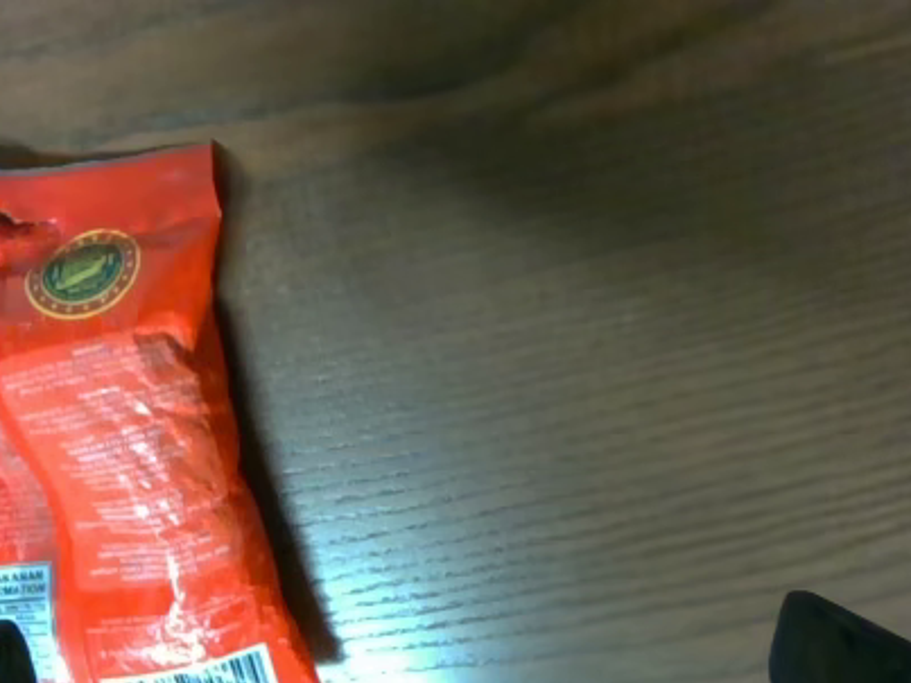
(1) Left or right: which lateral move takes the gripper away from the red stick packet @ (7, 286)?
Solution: Right
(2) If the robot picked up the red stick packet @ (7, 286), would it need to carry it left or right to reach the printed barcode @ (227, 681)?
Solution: Right
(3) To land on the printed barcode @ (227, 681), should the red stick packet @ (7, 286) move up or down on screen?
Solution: Down
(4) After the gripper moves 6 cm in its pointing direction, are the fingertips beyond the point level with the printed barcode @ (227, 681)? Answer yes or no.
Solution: No
